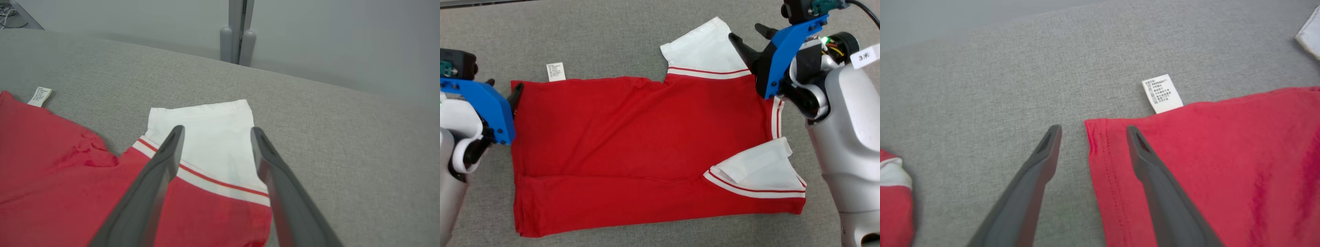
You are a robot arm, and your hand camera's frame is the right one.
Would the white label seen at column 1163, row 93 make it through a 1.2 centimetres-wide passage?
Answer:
No.
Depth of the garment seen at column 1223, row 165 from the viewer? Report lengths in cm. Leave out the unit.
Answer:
13
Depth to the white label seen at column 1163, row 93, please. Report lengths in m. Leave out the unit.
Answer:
0.15
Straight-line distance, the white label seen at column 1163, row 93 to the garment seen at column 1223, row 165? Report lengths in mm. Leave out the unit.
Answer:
74
